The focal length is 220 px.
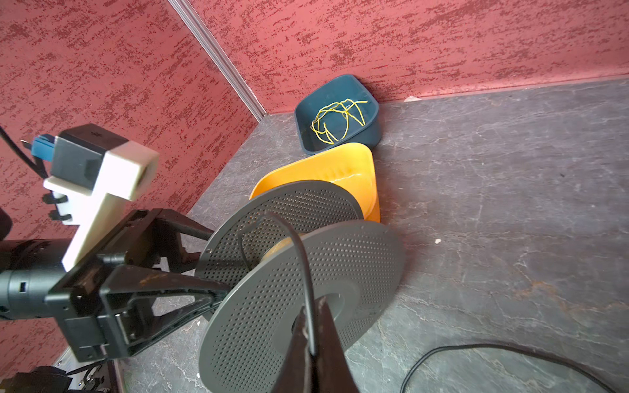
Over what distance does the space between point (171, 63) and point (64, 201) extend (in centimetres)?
65.7

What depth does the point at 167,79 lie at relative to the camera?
2.124 feet

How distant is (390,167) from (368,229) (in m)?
0.238

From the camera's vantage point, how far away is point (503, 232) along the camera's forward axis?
0.258 m

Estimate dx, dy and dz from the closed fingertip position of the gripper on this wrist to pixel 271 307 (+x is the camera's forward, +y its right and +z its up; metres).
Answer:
(0.068, -0.028, -0.030)

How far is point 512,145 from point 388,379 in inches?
12.90

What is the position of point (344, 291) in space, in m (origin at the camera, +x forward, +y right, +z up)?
(0.201, 0.031, -0.086)

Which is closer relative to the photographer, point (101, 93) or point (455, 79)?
point (455, 79)

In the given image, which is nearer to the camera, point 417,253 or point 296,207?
point 296,207

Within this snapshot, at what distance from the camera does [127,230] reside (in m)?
0.189

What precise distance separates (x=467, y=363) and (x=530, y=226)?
0.157 meters

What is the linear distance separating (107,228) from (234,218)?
3.69 inches

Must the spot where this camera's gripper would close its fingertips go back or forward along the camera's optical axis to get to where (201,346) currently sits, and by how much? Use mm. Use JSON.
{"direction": "forward", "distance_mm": 54}

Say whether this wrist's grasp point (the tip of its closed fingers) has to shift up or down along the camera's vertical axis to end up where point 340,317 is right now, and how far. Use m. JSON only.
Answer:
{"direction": "down", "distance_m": 0.065}

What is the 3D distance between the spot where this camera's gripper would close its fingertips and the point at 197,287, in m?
0.113

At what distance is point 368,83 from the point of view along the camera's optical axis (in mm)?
530

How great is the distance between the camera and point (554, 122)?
11.84 inches

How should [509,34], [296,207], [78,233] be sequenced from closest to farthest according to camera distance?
[78,233] → [296,207] → [509,34]

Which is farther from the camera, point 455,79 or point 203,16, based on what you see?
point 203,16

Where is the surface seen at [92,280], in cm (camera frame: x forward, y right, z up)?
(14.9, -14.7, -5.7)

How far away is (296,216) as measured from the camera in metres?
0.219

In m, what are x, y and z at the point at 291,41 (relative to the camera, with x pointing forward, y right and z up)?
(0.550, -0.049, 0.348)

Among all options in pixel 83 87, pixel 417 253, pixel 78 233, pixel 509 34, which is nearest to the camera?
pixel 78 233

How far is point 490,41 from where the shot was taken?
0.354 meters

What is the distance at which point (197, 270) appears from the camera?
0.191 metres

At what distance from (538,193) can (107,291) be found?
1.384 ft

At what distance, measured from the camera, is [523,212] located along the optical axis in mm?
260
